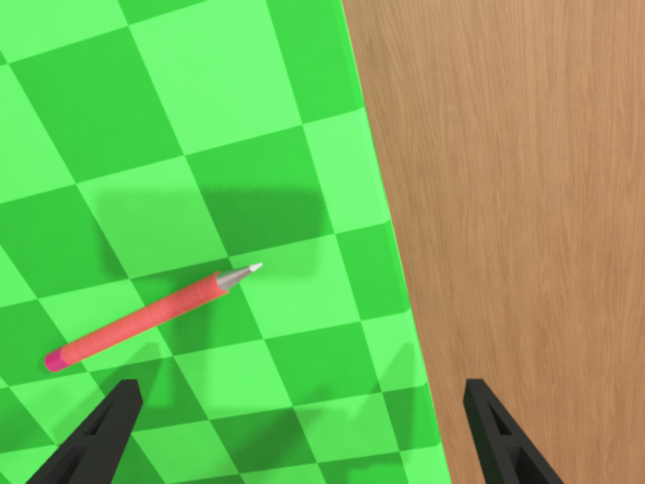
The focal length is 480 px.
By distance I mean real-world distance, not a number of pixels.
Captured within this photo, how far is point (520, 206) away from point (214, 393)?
3.329ft

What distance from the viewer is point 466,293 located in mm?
1213

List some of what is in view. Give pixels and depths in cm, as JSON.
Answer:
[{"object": "pen", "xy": [147, 318], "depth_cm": 18.1}]

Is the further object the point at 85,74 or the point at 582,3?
the point at 582,3

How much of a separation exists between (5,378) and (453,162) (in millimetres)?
958

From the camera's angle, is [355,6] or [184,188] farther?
[355,6]

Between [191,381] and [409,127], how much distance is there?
0.885 meters

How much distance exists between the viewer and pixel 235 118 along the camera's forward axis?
15.0 cm

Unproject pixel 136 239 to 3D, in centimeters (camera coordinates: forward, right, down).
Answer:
(17.4, -6.7, -0.1)

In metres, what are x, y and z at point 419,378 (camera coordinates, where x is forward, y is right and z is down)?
(0.202, 0.041, 0.057)

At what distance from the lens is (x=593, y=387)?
1356mm

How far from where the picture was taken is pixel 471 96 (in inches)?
38.23

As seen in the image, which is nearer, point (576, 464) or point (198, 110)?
point (198, 110)

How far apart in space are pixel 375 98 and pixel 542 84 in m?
0.328

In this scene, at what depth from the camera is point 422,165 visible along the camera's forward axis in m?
1.049

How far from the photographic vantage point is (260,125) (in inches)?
5.94

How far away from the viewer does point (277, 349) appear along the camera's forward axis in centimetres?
19.7

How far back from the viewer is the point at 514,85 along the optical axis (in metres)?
0.957
